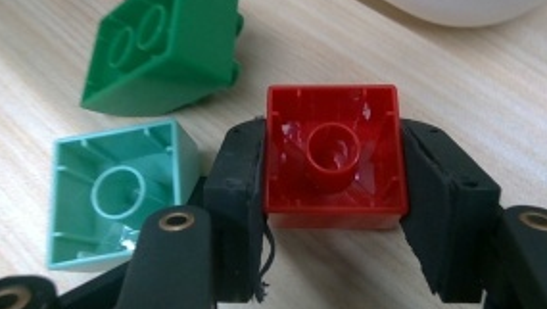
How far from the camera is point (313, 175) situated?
0.279 ft

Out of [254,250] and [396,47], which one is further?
[396,47]

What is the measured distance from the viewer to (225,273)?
75 millimetres

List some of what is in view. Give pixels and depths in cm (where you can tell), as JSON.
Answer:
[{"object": "green brick", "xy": [162, 48]}, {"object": "overturned teal brick", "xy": [119, 196], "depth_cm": 10.7}, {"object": "red brick", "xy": [332, 146], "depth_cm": 9.0}]

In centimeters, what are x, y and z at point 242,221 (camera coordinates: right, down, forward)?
(-0.5, 1.1, 7.1)

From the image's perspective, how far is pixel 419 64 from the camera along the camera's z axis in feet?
0.416

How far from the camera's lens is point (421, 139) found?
0.082 m

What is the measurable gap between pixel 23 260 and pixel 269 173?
81mm

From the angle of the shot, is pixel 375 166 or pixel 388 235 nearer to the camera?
pixel 375 166

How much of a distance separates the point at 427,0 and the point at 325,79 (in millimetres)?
37

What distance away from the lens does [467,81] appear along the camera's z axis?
123 mm

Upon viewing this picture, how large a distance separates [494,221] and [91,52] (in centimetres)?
12.2

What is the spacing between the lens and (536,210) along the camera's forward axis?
0.066m

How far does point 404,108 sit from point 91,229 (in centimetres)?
9.2

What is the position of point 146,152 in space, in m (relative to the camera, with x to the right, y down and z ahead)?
(-0.033, -0.001, 0.112)

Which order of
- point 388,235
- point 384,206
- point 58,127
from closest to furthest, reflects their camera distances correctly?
point 384,206, point 388,235, point 58,127

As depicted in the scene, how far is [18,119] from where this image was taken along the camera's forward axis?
0.138m

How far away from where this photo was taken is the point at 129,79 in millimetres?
108
